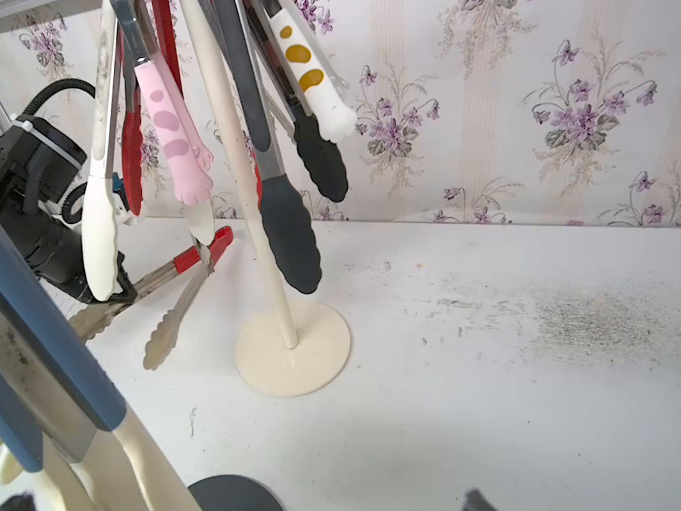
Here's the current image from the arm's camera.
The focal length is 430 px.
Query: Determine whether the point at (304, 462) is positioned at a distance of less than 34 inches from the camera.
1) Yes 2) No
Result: 1) Yes
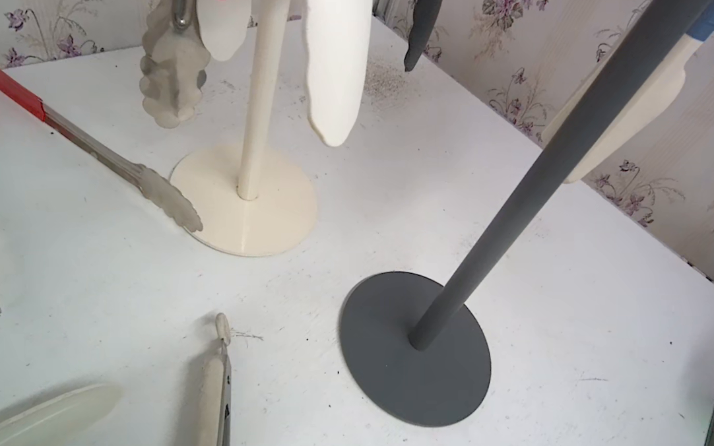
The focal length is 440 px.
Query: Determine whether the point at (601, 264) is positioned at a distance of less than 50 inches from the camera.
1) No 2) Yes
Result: 2) Yes
